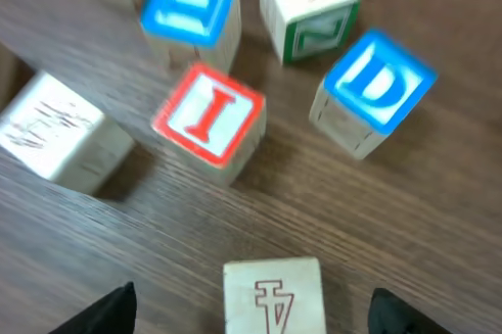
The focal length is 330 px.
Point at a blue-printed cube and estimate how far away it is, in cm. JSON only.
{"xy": [374, 86], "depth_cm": 11.4}
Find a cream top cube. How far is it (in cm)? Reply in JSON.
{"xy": [49, 118], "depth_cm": 11.7}
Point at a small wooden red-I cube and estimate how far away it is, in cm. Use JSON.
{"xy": [211, 117], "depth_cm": 11.4}
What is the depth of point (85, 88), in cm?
14.9
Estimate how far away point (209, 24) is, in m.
0.120
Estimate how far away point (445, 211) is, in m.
0.136
